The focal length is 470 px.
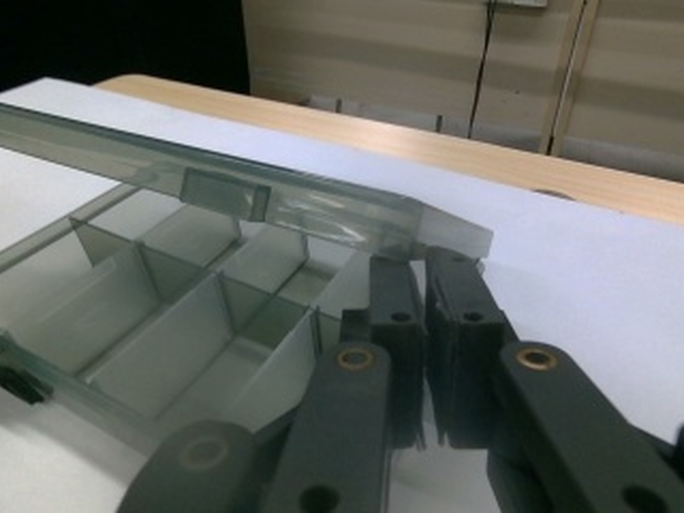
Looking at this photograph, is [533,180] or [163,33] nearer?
[533,180]

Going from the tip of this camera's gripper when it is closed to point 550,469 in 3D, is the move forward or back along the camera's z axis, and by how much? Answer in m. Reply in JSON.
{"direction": "back", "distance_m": 0.060}

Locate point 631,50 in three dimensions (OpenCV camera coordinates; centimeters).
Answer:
(74.9, -53.3, 113.9)

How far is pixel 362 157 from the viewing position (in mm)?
363

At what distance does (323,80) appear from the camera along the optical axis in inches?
60.73

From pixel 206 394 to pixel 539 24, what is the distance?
132.8 centimetres

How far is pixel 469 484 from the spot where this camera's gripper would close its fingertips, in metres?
0.10

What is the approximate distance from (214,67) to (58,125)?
4.169ft

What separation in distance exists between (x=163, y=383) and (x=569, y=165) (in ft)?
1.16

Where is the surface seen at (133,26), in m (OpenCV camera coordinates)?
(-0.476, -0.528, 1.097)

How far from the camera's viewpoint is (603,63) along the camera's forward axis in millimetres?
1182

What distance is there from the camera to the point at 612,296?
236 mm

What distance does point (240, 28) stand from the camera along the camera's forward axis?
1314mm

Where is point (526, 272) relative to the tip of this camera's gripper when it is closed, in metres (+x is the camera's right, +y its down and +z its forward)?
(0.086, 0.003, 0.141)

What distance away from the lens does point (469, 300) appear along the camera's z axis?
81 millimetres

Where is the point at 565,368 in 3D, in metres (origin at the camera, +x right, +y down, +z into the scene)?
(0.032, 0.016, 0.065)

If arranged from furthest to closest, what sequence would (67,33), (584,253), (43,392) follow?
1. (67,33)
2. (584,253)
3. (43,392)

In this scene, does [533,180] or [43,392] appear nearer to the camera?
[43,392]

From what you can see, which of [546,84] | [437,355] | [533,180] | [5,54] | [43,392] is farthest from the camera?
[546,84]

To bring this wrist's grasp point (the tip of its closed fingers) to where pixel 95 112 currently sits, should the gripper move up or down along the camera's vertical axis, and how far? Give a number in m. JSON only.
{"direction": "up", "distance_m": 0.144}

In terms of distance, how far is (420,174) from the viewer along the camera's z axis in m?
0.34

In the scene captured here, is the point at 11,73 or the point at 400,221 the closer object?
the point at 400,221

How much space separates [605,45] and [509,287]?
1.23m

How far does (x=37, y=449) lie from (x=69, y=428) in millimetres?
12

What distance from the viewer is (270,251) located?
23.1 centimetres

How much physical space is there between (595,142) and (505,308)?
1.32 meters

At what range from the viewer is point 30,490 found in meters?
0.17
